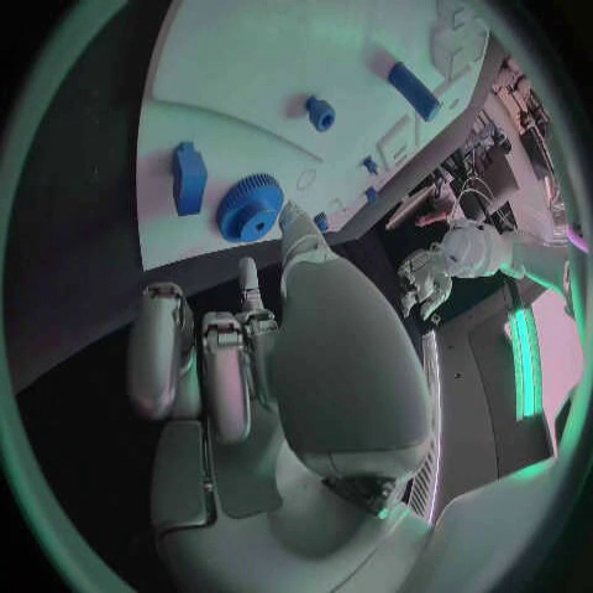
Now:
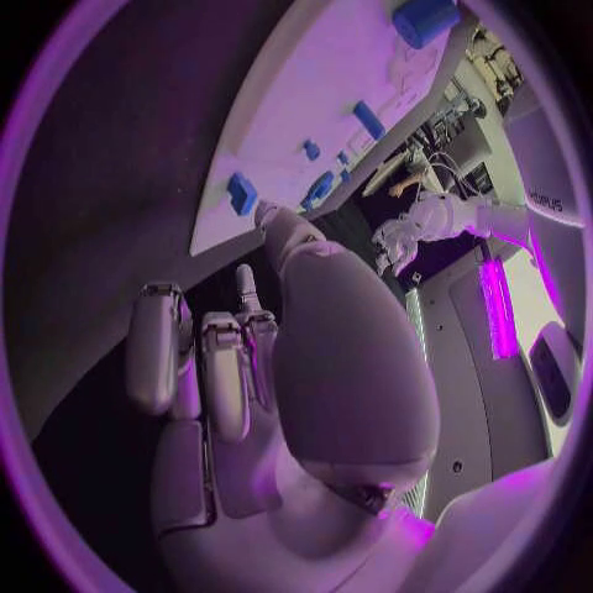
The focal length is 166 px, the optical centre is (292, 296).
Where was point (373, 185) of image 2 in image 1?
[396, 220]
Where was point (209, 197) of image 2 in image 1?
[156, 178]
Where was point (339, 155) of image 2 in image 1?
[365, 160]
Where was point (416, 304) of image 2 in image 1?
[434, 347]
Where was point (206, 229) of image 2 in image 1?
[167, 230]
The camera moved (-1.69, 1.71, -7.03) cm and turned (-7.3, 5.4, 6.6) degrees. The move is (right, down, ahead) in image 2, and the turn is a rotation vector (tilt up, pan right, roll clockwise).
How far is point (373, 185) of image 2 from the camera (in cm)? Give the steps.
In image 1: (396, 220)
Lens distortion: too large to triangulate
Depth ≈ 141.0 cm
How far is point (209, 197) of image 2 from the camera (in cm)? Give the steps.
In image 1: (156, 178)
Lens distortion: too large to triangulate
Depth ≈ 12.1 cm
